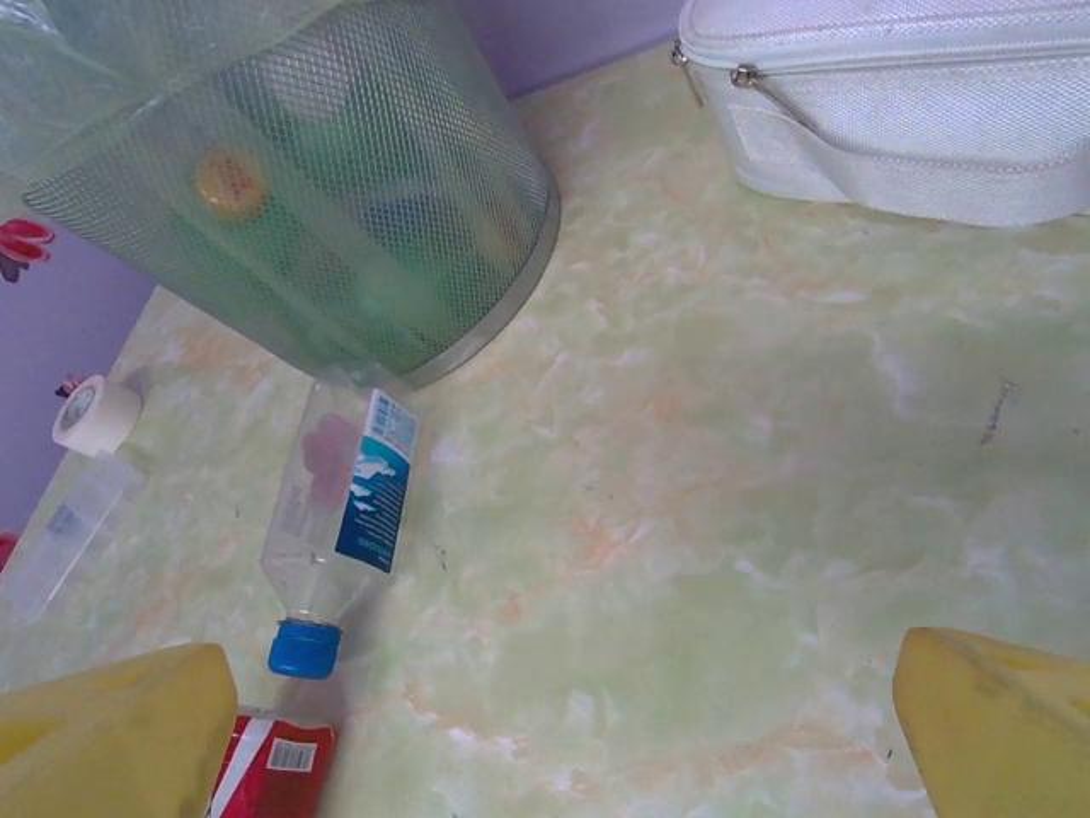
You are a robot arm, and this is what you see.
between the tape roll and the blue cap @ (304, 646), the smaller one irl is the blue cap.
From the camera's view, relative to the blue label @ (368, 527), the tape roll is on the left.
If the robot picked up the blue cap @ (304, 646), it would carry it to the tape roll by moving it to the left in the frame.
